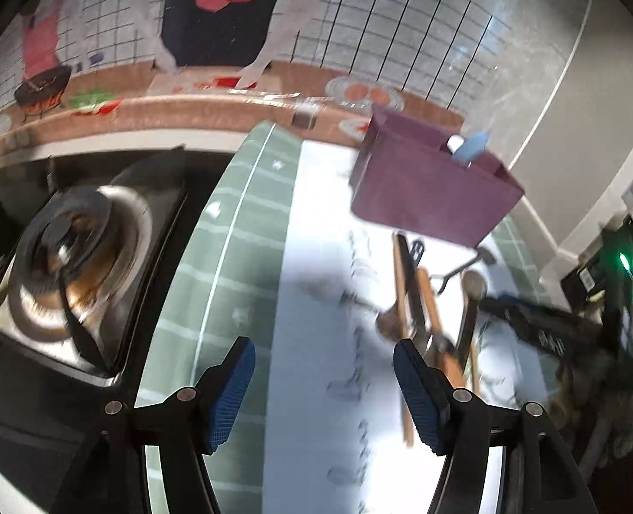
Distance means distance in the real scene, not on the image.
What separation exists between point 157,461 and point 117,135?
44.3cm

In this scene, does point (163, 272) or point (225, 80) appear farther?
point (225, 80)

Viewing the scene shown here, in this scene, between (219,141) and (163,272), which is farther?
(219,141)

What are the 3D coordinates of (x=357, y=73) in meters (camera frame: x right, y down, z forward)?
(0.054, -0.257, 0.306)

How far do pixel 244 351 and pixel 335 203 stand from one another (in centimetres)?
22.0

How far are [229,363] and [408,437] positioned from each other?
14.5 cm

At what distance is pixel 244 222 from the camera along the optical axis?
0.230 m

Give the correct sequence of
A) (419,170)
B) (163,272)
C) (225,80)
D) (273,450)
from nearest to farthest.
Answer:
(273,450)
(163,272)
(419,170)
(225,80)

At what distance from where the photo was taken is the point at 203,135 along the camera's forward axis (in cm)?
33.6

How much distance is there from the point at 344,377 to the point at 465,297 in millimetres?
163

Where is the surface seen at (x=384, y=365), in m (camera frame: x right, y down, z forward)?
(0.051, 0.081, 0.185)

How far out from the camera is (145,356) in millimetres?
142

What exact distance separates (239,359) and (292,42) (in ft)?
1.209

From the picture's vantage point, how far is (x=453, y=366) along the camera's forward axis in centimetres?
18.3

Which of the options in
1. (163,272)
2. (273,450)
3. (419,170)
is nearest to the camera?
(273,450)

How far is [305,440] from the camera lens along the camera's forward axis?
0.138 metres

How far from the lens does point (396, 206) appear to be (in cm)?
26.2

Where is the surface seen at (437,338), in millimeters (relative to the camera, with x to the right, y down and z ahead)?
(104, 69, 206)

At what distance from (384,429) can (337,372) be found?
0.055 meters

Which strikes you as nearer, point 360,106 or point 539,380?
point 539,380

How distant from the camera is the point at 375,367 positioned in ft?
0.599

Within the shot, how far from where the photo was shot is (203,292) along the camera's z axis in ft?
0.585

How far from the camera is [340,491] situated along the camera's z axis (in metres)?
0.118
